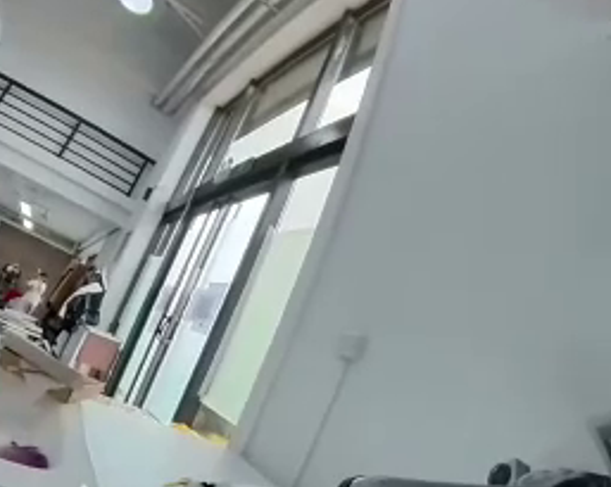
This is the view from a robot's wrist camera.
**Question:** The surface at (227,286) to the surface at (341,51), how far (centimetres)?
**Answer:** 254.3 centimetres.

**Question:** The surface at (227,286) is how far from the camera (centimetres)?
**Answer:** 273.6 centimetres.

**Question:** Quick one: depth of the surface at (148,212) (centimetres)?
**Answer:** 496.5 centimetres.

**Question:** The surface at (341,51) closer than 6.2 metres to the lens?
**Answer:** Yes.

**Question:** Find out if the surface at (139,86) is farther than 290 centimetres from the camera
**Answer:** Yes.

